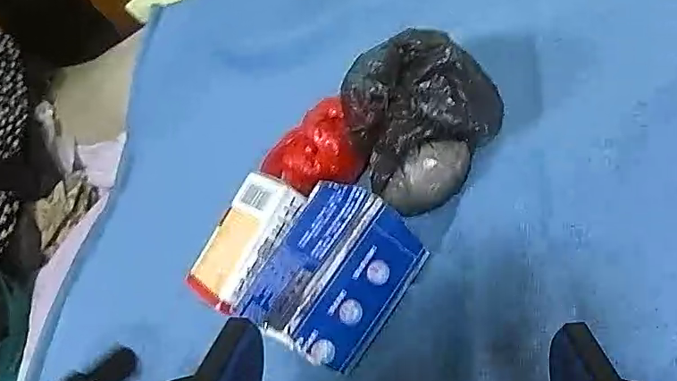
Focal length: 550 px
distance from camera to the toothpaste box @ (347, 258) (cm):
26.4
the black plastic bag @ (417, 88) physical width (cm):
8.9
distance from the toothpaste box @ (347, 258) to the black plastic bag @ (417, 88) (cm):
9.9
